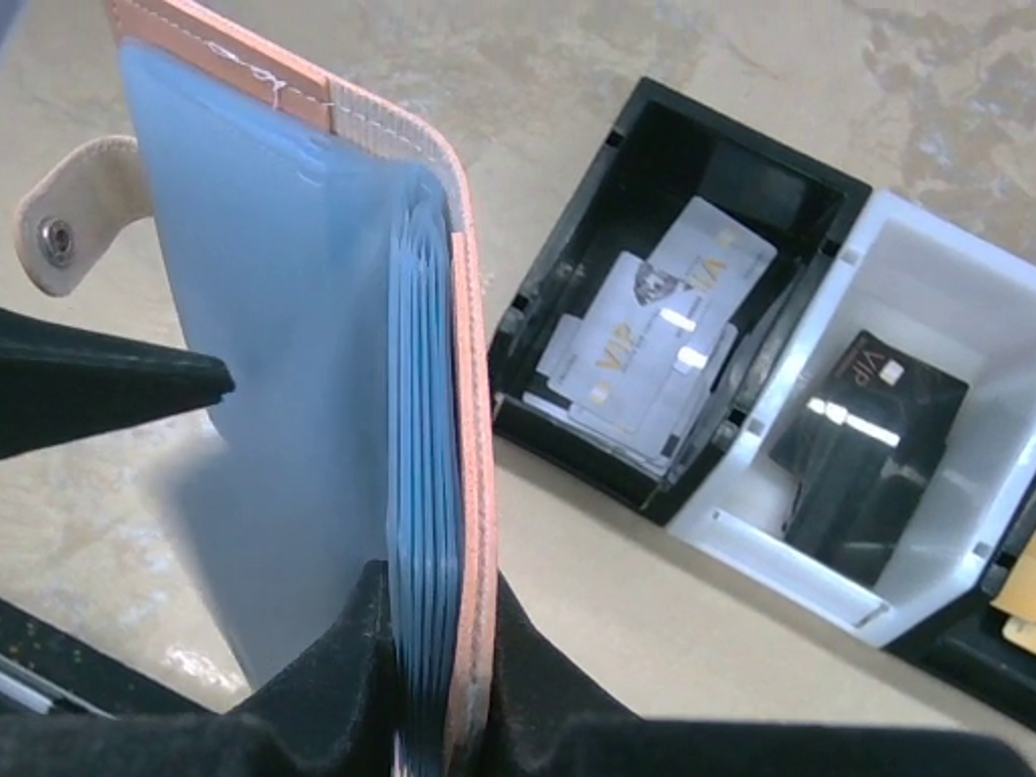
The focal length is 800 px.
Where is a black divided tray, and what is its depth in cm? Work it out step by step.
Position in the image: (668, 150)
Edges: (566, 469), (755, 132)
Apparent size = sqrt((755 - 566)^2 + (469 - 132)^2) = 386 px
Physical size ≈ 18.2 cm
Distance = focal length * physical size / apparent size = 800 * 18.2 / 386 = 37.7 cm
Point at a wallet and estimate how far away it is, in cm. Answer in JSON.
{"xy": [310, 207], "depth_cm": 13.0}
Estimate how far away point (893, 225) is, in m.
0.361
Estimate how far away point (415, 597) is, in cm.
9.5
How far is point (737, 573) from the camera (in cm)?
43.4
